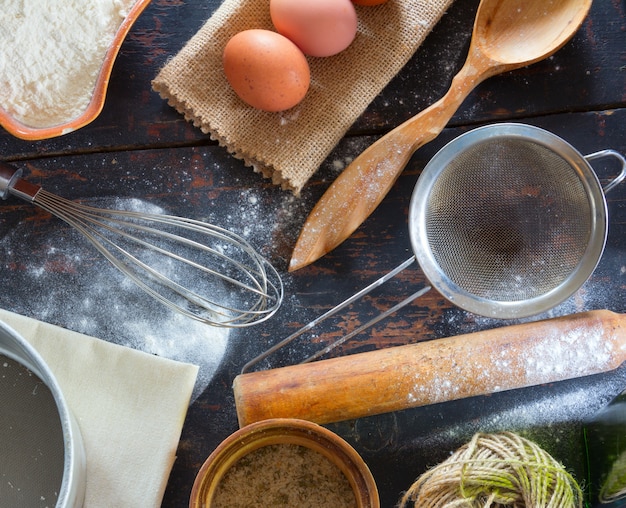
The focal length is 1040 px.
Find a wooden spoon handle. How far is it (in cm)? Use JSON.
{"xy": [377, 172], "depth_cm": 64.3}
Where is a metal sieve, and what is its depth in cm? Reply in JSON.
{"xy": [497, 225], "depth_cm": 65.0}
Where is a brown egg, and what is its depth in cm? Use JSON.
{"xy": [266, 69], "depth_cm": 61.2}
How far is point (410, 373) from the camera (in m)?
0.617
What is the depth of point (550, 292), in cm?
63.1
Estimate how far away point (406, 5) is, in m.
0.650
